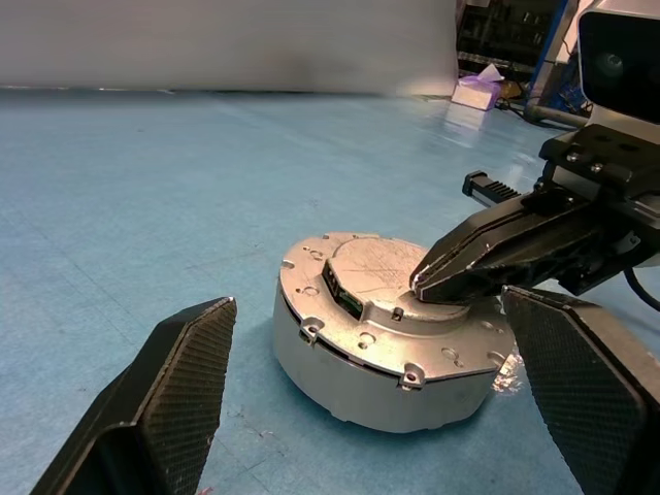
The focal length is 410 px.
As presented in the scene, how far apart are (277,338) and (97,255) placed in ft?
0.392

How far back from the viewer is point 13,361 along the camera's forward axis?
0.143 m

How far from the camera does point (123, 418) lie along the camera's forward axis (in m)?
0.061

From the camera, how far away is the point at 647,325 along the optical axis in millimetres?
245

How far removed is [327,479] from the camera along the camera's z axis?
0.127 m

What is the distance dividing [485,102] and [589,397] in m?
1.045

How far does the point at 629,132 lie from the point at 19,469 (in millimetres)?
235

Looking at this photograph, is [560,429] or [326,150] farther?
[326,150]

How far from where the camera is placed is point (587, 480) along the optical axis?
7.1 cm

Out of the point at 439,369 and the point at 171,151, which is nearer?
the point at 439,369

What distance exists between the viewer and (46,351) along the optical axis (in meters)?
0.150

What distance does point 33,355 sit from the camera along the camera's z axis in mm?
147

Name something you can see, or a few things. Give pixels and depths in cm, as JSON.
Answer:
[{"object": "motor housing", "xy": [377, 388], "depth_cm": 12.6}]

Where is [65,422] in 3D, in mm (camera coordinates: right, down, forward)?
(-84, 54, 128)

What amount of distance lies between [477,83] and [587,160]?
3.140 ft

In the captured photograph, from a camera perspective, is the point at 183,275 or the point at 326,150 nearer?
the point at 183,275

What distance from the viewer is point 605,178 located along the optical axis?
139 millimetres

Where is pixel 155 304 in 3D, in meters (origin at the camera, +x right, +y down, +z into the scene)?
(-0.080, 0.024, 0.184)
